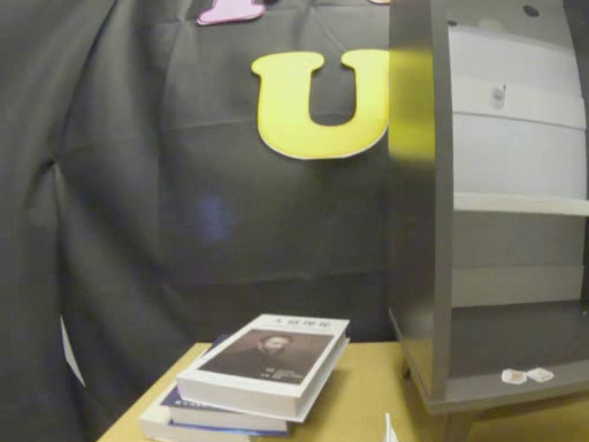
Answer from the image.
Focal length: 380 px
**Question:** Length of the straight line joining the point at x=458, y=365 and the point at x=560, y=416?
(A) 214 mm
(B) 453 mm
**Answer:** (A)

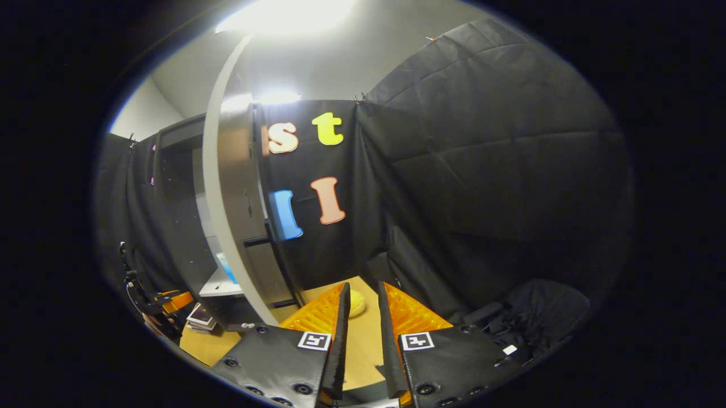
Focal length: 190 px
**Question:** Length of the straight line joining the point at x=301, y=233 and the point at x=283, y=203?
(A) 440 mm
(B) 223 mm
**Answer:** (B)

